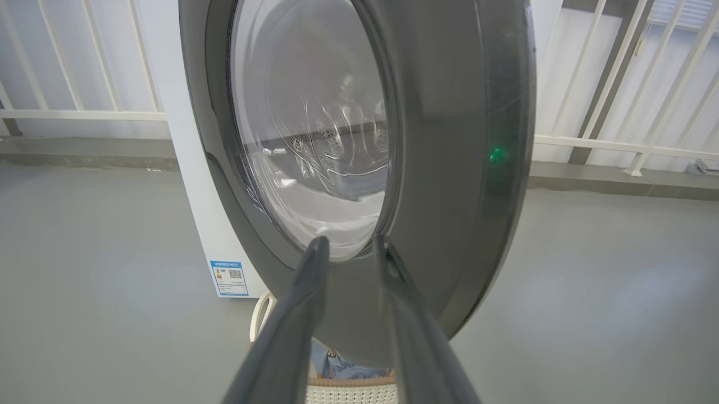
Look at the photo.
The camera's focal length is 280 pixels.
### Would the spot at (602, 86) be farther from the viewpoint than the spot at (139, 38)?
yep

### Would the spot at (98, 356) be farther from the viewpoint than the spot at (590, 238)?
nope

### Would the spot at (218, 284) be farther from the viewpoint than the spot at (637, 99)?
nope

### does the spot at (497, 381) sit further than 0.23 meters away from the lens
yep

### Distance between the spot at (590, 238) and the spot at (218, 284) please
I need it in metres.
1.230 meters

